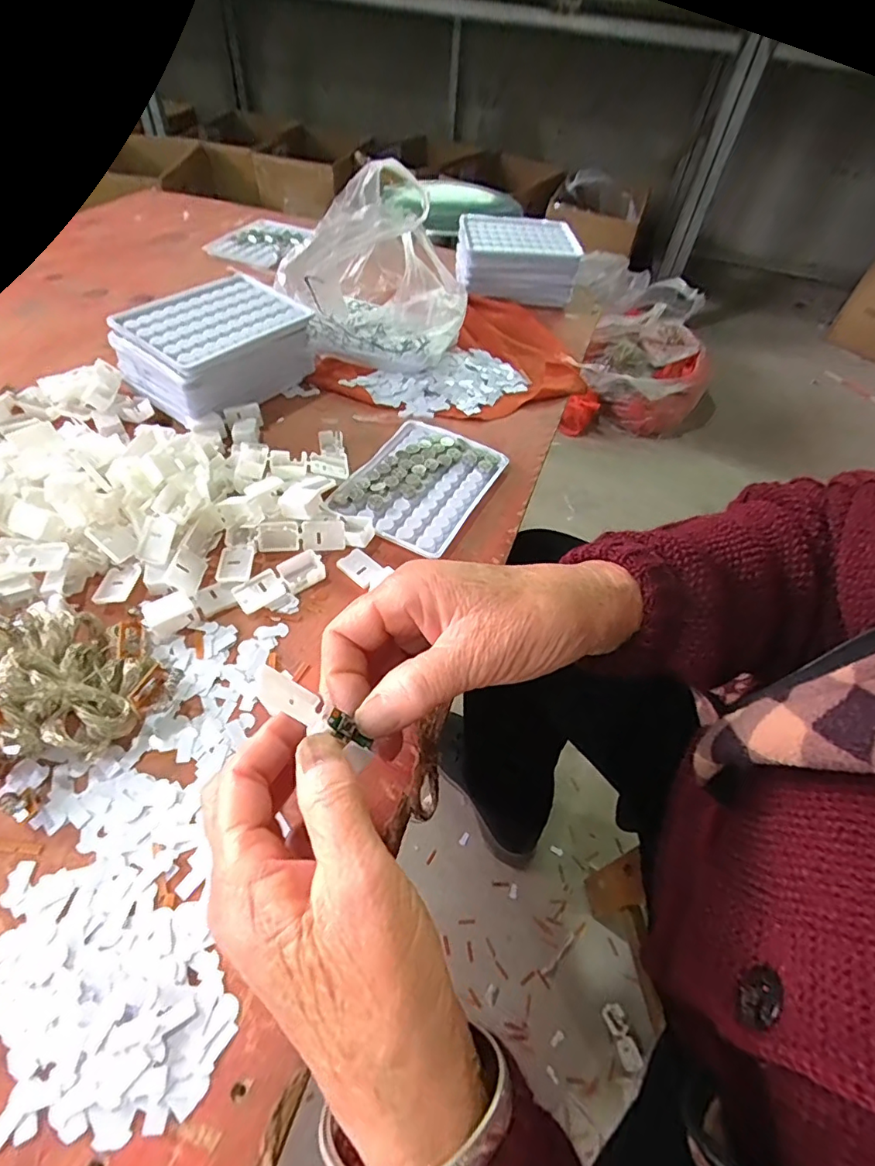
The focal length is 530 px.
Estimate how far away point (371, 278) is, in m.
0.442
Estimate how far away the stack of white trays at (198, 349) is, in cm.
43.9
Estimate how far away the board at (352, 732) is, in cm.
20.4
